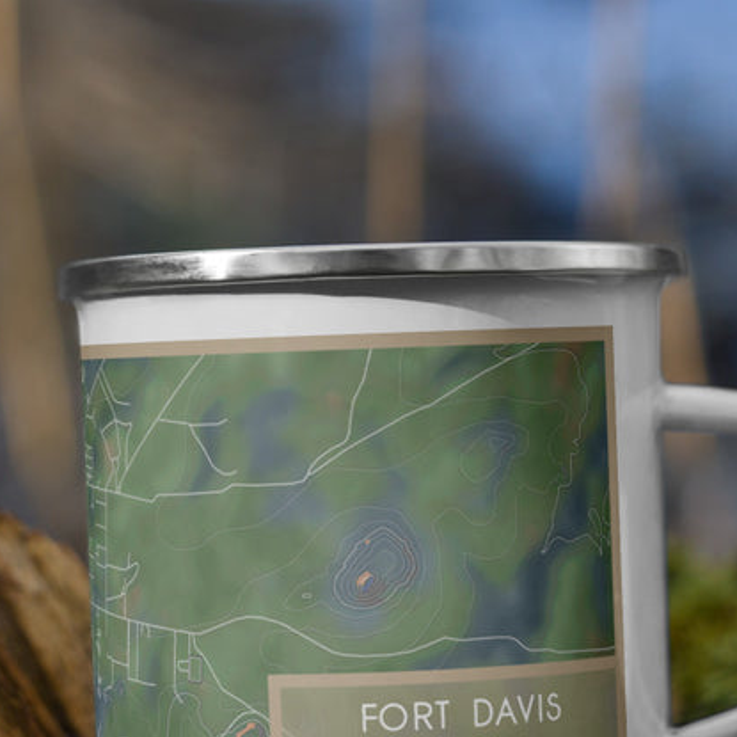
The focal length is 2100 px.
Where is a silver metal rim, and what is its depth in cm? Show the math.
Location: (348, 263)
Edges: (61, 274), (679, 253)
Size in the image = sqrt((679 - 61)^2 + (274 - 253)^2) = 618 px
Real size ≈ 8.4 cm
Depth = focal length * real size / size in the image = 2100 * 8.4 / 618 = 28.5 cm
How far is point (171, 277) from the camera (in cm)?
28.8
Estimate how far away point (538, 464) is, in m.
0.29
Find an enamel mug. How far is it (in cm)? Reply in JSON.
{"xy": [411, 542], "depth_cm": 28.7}
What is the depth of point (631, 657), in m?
0.30
